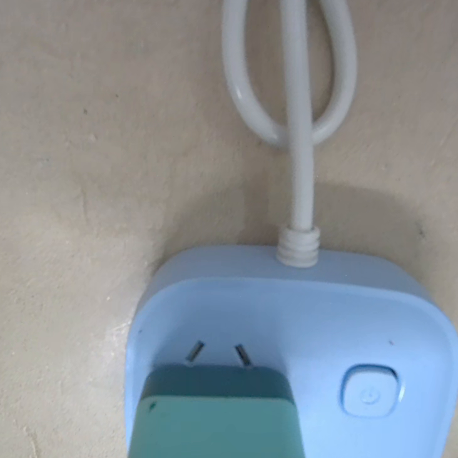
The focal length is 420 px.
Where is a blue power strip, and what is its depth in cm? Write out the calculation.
Pixel: (388, 333)
Edges: (140, 301), (448, 432)
Size in the image = sqrt((448 - 140)**2 + (432 - 301)**2) = 335 px
Real size ~ 9.6 cm
Distance from the camera = focal length * real size / size in the image = 420 * 9.6 / 335 = 12.0 cm
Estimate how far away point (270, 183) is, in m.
0.136
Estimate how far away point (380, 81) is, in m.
0.124
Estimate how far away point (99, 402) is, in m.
0.169
